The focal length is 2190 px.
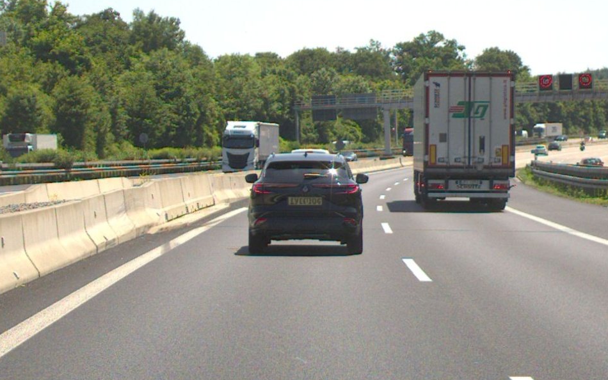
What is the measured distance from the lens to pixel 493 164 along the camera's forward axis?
61.2 m

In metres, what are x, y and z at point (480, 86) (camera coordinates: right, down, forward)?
(4.93, -2.86, 61.32)

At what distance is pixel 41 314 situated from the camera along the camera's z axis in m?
20.9

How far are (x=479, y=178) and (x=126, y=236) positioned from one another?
88.2ft

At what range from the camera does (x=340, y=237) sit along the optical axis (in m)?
32.8

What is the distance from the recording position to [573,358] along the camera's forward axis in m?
16.9

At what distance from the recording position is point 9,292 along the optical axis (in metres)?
23.2

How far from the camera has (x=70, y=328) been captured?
62.8 ft

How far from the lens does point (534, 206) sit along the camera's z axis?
210 feet

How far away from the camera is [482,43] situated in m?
61.3

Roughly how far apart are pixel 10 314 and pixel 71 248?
8.76m

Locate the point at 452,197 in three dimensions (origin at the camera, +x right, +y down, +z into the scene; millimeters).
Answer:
(4320, 233, 63772)

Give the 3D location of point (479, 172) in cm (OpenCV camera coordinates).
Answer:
(498, -50, 6216)

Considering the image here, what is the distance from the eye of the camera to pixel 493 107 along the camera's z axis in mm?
61225
